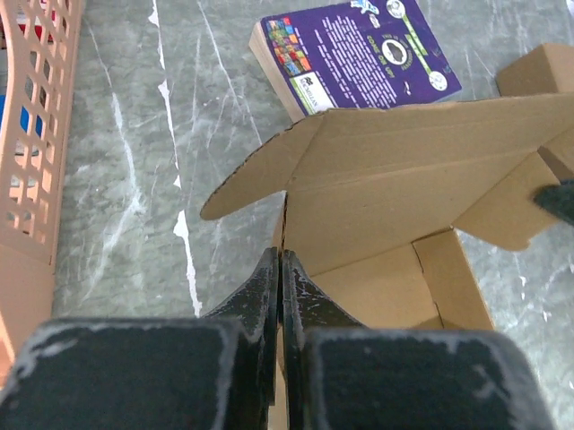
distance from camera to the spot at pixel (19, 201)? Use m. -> 0.188
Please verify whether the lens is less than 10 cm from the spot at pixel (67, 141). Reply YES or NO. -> NO.
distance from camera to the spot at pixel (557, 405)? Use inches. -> 13.0
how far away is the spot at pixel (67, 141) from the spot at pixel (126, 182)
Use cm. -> 5.2
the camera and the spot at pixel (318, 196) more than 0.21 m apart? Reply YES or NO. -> NO.
